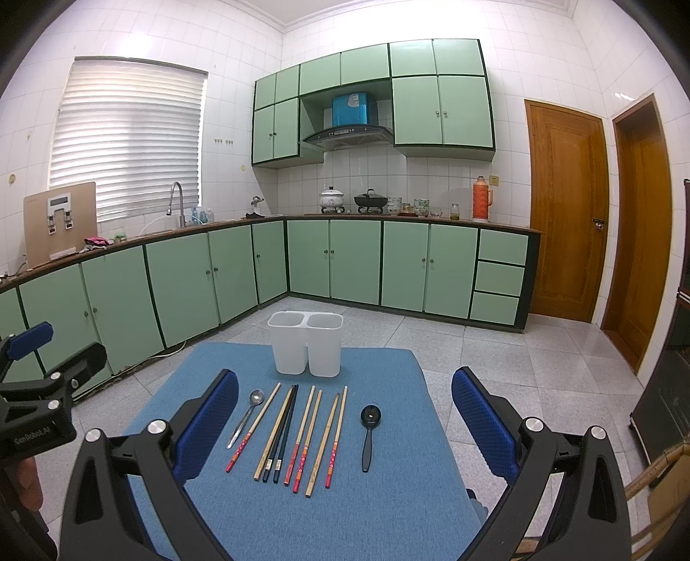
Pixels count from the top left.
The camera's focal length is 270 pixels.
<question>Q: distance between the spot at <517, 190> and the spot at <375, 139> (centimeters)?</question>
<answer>137.0</answer>
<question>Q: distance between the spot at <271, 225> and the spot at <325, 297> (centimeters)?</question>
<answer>82.2</answer>
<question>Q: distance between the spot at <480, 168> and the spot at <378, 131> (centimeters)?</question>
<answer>96.0</answer>
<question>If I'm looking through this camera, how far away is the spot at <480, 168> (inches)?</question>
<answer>77.0</answer>
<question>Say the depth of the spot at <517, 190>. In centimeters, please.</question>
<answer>185.9</answer>
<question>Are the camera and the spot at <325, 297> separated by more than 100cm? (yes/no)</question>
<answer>Yes</answer>
